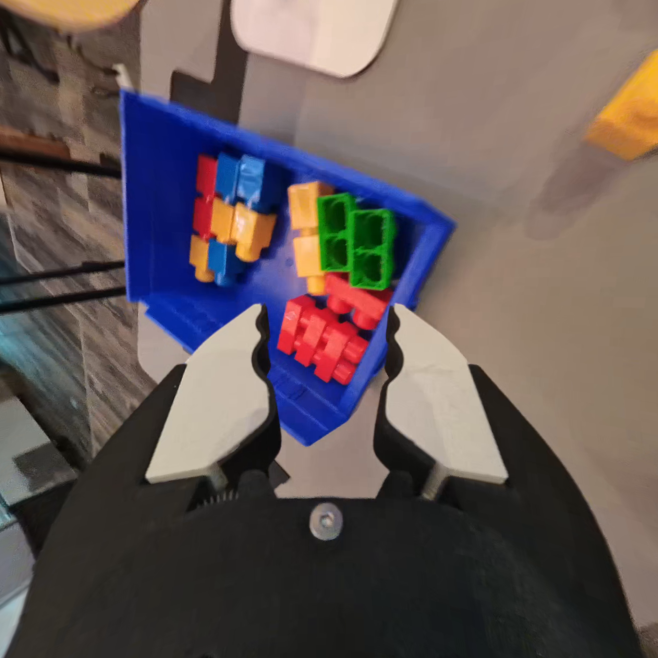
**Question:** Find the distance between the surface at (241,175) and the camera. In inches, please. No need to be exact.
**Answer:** 11 inches.

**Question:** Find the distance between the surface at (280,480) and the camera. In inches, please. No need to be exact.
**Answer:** 18 inches.

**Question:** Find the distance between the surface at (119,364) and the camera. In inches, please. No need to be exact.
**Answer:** 96 inches.

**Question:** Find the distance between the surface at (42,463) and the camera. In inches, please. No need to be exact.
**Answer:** 149 inches.

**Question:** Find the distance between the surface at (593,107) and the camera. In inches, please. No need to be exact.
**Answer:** 7 inches.

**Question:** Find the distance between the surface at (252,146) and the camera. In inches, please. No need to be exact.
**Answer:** 8 inches.

